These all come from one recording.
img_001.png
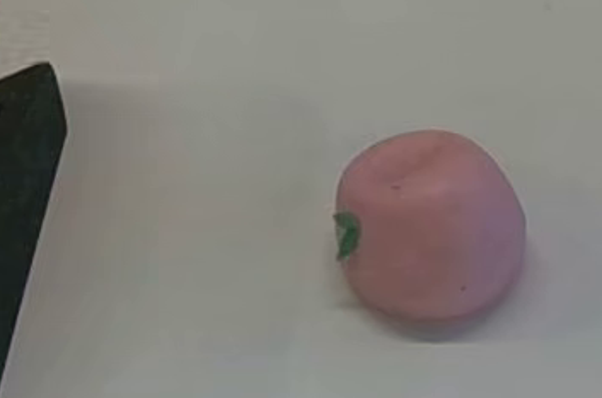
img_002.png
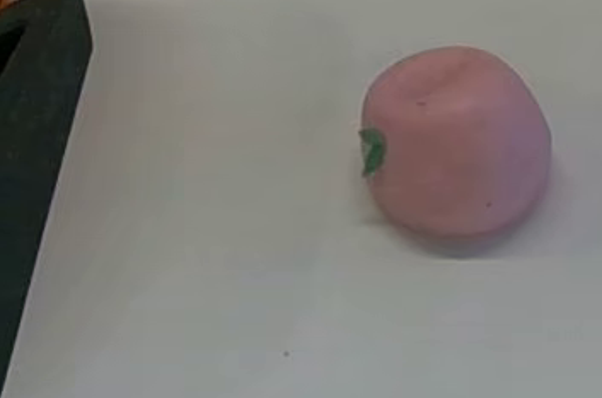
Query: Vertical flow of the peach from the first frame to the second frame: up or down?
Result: Up
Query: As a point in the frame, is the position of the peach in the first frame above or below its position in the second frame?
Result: Below
